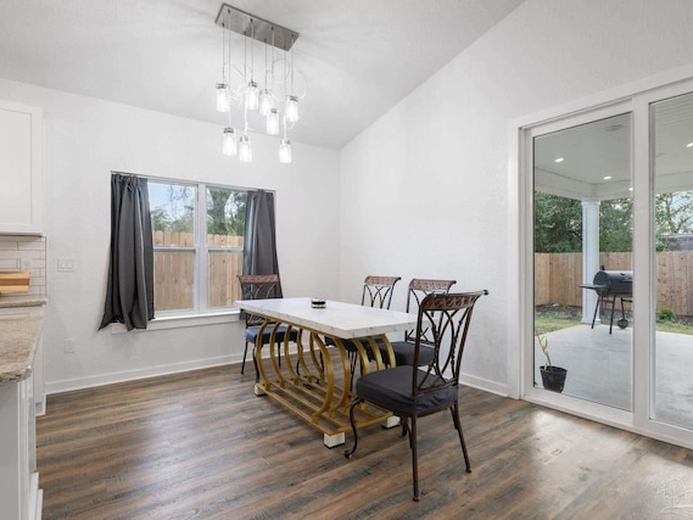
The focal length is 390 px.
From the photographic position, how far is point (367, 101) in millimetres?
4191

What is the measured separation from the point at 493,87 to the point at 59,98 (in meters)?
3.77

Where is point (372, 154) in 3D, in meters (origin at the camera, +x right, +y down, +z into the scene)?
(0.30, -1.28, 4.69)

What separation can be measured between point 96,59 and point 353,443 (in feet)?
11.3

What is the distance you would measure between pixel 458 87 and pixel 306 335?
3.32 m

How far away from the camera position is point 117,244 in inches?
140

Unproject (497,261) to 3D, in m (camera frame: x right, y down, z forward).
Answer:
(1.30, 0.01, 3.38)

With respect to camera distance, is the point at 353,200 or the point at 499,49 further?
the point at 353,200

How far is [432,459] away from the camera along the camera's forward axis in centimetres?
227

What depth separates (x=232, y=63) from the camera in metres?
3.30

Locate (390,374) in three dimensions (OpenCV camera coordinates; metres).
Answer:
(0.26, 0.68, 2.30)

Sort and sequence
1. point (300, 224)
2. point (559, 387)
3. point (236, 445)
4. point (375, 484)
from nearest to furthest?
point (375, 484)
point (236, 445)
point (559, 387)
point (300, 224)

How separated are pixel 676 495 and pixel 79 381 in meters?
4.27

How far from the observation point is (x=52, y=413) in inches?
113

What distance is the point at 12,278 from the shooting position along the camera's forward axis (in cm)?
282

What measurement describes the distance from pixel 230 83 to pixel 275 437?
300cm

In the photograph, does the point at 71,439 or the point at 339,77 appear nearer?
the point at 71,439

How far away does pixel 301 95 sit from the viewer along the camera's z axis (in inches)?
154

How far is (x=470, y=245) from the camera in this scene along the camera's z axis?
3586 mm

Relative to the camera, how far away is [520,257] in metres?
3.23

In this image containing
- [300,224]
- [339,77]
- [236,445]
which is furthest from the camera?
[300,224]

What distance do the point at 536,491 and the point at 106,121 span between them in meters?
4.29
